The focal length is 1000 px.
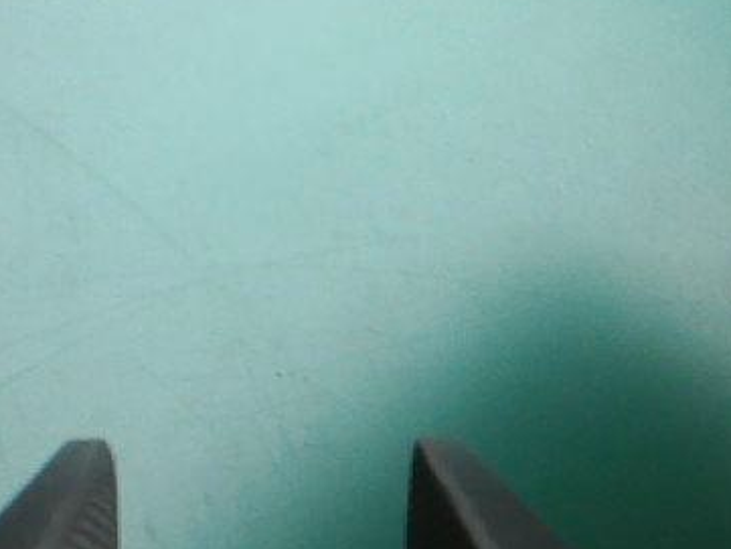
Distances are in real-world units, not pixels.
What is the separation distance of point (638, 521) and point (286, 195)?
18.3 cm

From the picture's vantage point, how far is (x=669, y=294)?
17.42 inches

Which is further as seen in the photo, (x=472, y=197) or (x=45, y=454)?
(x=472, y=197)

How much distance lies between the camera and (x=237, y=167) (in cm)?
40.5

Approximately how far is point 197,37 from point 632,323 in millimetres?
220

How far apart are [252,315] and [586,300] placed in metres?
0.143

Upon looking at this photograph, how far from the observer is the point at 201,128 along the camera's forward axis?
40.8 cm

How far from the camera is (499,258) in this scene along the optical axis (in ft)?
1.394

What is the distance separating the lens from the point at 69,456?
4.25 inches

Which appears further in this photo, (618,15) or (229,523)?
(618,15)

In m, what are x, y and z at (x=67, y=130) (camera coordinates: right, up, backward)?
(-0.118, 0.057, -0.388)

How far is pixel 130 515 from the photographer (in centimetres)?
33.0

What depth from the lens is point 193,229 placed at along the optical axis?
38.6 centimetres

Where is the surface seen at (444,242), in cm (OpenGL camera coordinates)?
(3.2, 1.4, -42.0)

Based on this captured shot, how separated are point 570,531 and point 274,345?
127mm

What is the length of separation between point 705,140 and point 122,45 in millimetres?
273

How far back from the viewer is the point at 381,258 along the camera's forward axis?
1.336 ft

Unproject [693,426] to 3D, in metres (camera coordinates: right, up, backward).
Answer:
(0.129, -0.060, -0.417)

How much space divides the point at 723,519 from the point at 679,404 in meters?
0.046

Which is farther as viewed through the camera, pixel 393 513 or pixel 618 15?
pixel 618 15

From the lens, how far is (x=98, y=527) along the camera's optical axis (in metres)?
0.101
